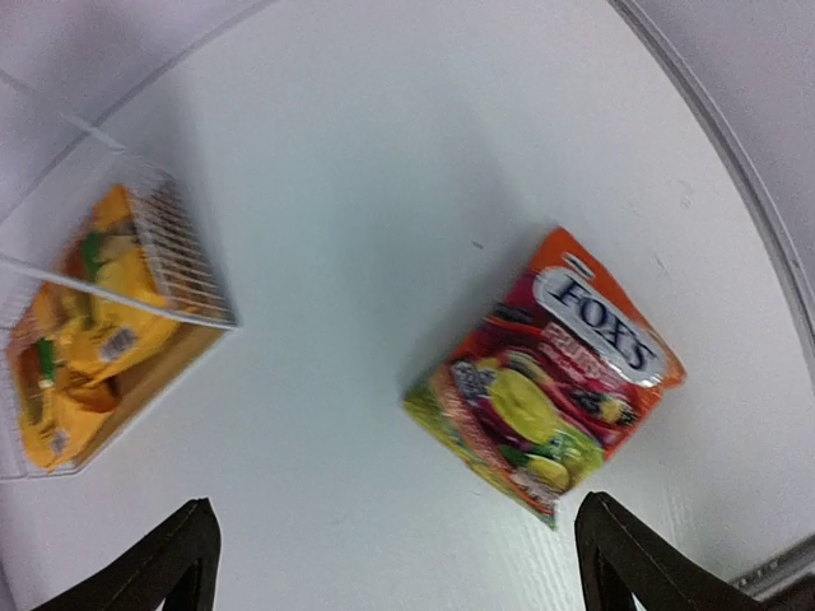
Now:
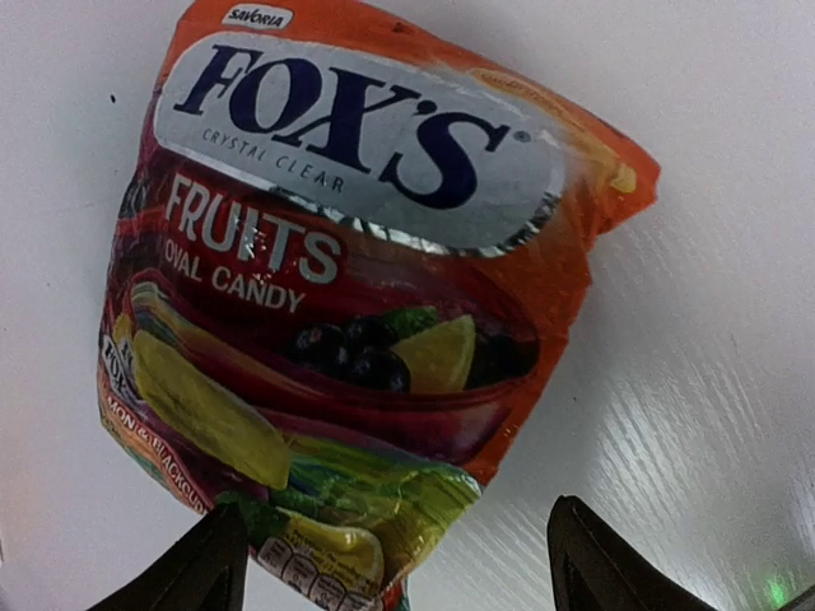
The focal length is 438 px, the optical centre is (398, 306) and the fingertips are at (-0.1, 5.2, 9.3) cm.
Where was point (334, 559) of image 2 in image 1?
[547, 478]
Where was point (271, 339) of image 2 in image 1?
[570, 389]
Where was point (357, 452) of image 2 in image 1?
[582, 434]
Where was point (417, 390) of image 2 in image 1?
[601, 419]
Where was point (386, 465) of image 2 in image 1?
[586, 441]
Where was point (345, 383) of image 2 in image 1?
[584, 410]
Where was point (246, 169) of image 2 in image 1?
[584, 335]
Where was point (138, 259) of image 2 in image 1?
[511, 340]
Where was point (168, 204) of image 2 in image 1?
[544, 330]
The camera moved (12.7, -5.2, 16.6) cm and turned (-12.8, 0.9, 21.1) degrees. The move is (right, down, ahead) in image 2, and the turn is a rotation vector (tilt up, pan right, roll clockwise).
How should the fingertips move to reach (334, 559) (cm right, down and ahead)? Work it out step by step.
Same point in image 1: (547, 478)
Lens distortion: significant, but it mostly cancels in the depth
Without the rotation = (547, 478) rotated by (12.8, -0.9, -21.1) degrees = (565, 315)
Parallax in y = 315 - 559 = -244 px
Pixels from centre = 315 - 306 = 9 px
Depth = (focal length * move down - pixels from centre * move ahead) / parallax = (438 * (-5.2) - 9 * 16.6) / (-244) = (-2277.6 - 149.4) / (-244) = -2427 / (-244) = 9.9 cm
Right of the camera ≈ -1.7 cm
Down from the camera ≈ 6.5 cm
From the fingertips = (right, down, depth) - fingertips = (-1.7, 6.5, 9.9) - (-0.1, 5.2, 9.3) = (-1.6, 1.3, 0.6) cm
Would the fingertips close on that exact spot? maybe
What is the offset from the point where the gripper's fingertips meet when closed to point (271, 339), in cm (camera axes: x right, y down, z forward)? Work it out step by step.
Same point in image 1: (570, 389)
Lens distortion: too large to triangulate
Depth by eye ≈ 8.3 cm
Right of the camera = (x - centre x) * depth / focal length = (271 - 398) * 8.3 / 438 = -2.4 cm
Down from the camera = (y - centre y) * depth / focal length = (339 - 306) * 8.3 / 438 = 0.6 cm
From the fingertips = (right, down, depth) - fingertips = (-2.4, 0.6, 8.3) - (-0.1, 5.2, 9.3) = (-2.3, -4.6, -1.0) cm
Would the fingertips close on that exact spot? no
